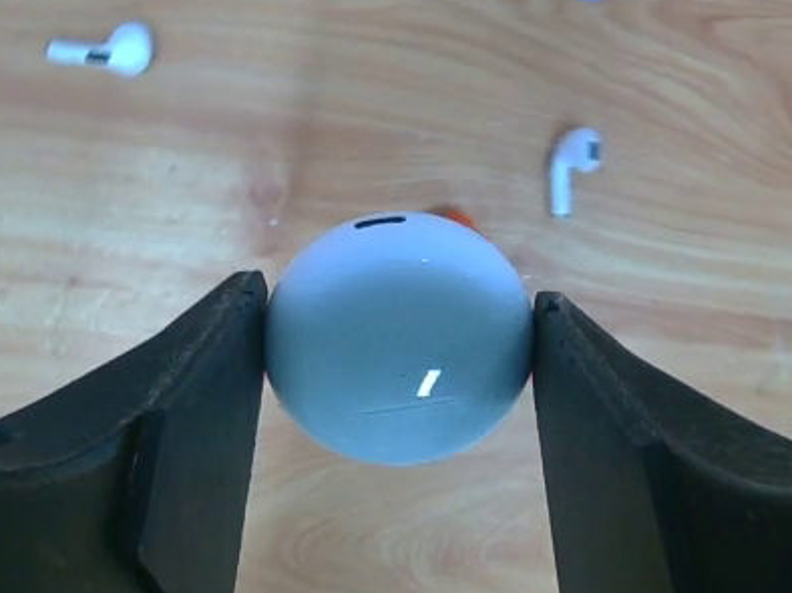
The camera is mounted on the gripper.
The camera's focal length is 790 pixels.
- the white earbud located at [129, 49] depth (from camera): 25.2 cm
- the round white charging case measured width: 4.6 cm
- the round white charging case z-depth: 12.9 cm
